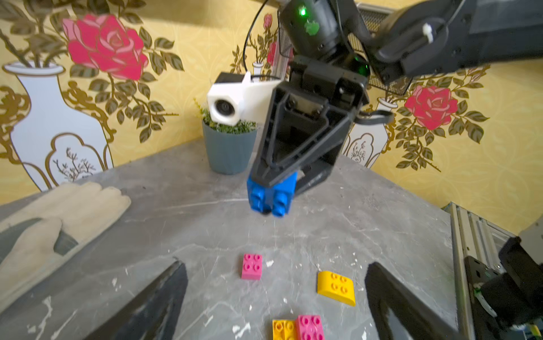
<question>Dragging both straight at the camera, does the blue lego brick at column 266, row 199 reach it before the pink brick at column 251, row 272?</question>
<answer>yes</answer>
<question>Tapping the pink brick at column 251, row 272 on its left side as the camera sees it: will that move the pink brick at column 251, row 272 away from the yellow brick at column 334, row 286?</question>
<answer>no</answer>
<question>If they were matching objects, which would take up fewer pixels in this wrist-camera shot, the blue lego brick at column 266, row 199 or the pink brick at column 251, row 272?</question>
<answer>the pink brick</answer>
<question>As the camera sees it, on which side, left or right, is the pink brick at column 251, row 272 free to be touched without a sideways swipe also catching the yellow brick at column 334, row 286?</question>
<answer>left</answer>
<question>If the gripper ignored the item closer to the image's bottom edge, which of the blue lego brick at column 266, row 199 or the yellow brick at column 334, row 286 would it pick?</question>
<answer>the blue lego brick</answer>
